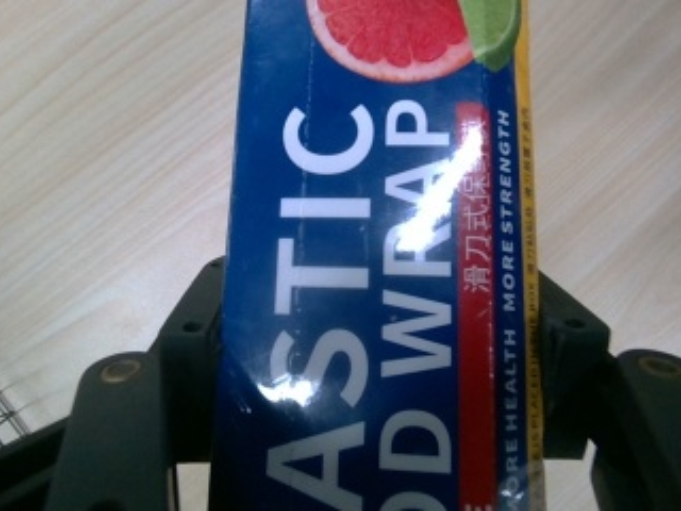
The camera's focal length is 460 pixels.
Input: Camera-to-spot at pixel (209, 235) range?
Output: 23.1 cm.
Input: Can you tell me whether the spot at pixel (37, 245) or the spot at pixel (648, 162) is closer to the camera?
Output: The spot at pixel (37, 245).
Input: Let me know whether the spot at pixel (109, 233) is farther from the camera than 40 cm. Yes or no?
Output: No.
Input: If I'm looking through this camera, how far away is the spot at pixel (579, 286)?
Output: 24.9 cm.
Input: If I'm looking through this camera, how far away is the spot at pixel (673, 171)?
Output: 25.9 cm.
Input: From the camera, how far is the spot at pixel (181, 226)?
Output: 23.0 cm.
